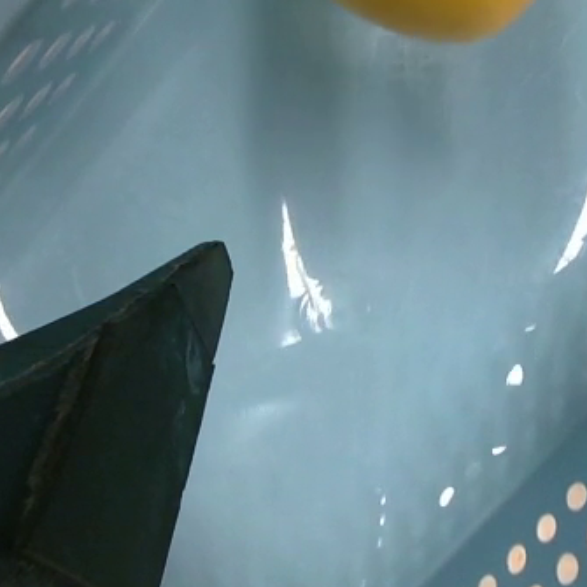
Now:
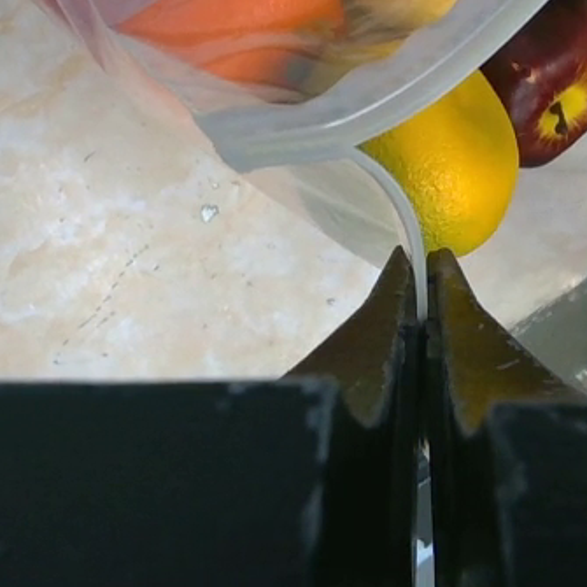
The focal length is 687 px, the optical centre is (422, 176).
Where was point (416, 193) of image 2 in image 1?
out of view
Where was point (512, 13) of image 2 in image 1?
moved
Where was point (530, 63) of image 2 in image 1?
out of view
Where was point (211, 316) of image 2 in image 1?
out of view
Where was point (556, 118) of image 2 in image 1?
out of view
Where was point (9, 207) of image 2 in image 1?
out of view
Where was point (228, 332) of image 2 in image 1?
out of view
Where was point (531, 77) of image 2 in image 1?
out of view
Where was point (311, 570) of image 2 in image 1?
on the gripper
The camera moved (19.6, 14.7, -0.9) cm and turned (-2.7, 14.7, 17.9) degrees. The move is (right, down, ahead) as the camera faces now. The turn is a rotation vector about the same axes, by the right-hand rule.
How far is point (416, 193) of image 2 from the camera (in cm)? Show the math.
Same point in image 1: out of view, so can't triangulate
Estimated depth: about 18.2 cm
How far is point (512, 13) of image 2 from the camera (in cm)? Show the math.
Same point in image 1: it moved, so can't triangulate
Estimated depth: about 12.2 cm
